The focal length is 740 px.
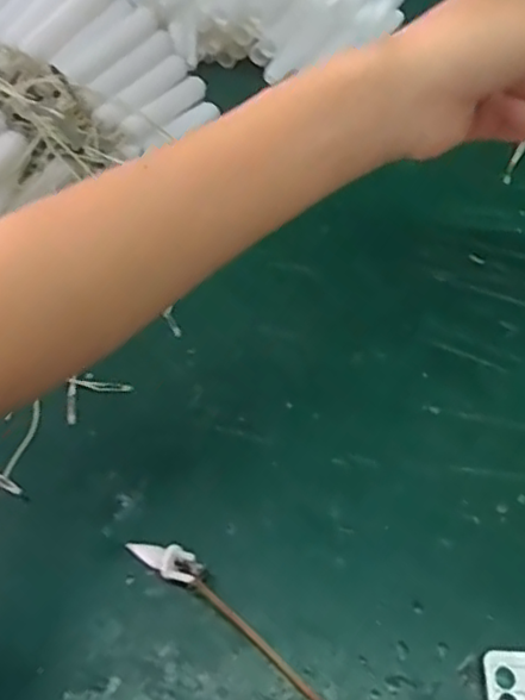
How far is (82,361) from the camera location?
30.4cm

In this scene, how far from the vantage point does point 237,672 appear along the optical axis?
348 millimetres

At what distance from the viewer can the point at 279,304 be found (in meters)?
0.466

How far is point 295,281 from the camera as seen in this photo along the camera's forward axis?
1.562ft

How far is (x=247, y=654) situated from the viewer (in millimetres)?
352

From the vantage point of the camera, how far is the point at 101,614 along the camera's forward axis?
36.7 cm

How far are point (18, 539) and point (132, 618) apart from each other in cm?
7.3

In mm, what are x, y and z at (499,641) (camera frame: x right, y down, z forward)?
(107, 130, 351)

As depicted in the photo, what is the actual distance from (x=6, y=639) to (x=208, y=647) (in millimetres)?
96

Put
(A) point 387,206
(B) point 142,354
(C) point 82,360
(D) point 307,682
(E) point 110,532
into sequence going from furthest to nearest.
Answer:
(A) point 387,206, (B) point 142,354, (E) point 110,532, (D) point 307,682, (C) point 82,360

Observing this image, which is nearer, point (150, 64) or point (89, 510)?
point (89, 510)

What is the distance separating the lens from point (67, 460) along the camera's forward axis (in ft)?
1.348

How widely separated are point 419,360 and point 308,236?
0.118 metres

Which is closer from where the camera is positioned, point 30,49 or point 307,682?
point 307,682

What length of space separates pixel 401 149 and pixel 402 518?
0.188m

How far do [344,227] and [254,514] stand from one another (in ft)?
0.696

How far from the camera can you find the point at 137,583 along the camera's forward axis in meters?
0.373

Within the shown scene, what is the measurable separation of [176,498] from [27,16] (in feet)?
1.133

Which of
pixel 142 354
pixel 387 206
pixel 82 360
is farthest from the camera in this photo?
pixel 387 206

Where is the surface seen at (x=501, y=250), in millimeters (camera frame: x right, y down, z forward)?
(157, -66, 480)

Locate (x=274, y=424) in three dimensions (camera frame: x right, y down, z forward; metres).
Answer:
(0.007, 0.040, 0.417)

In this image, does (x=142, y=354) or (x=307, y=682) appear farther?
(x=142, y=354)

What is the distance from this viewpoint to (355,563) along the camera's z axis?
1.220ft
